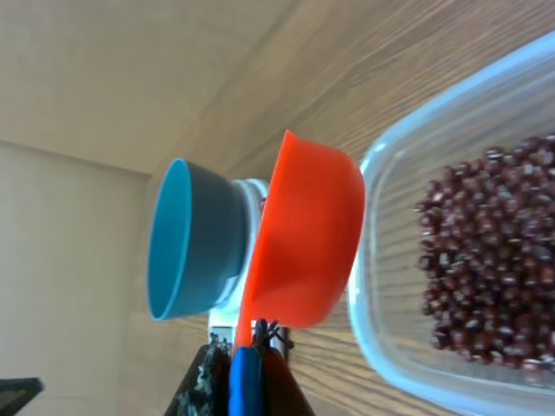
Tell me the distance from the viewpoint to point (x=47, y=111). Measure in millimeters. 799 millimeters
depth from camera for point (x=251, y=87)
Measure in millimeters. 577 millimeters
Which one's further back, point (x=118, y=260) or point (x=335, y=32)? point (x=118, y=260)
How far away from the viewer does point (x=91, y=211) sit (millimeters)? 1149 millimeters
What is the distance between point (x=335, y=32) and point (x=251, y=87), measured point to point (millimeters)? 197 millimeters
